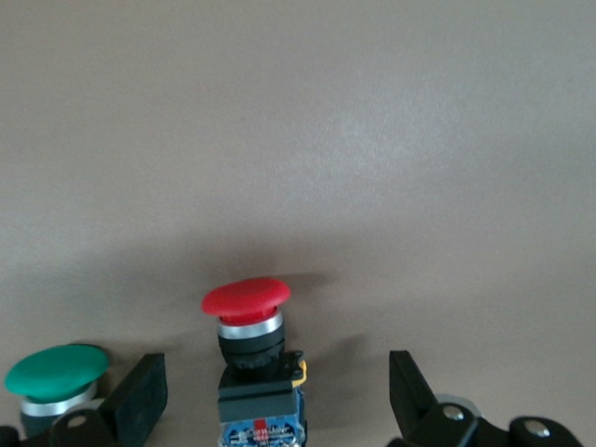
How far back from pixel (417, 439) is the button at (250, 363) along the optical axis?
2.9in

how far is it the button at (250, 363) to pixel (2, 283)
5.1in

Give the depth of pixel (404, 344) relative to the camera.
7.3in

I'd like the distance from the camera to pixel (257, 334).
6.5in

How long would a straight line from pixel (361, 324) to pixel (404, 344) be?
0.9in

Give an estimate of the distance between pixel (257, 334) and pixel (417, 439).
3.4in

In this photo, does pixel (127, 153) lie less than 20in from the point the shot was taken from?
yes

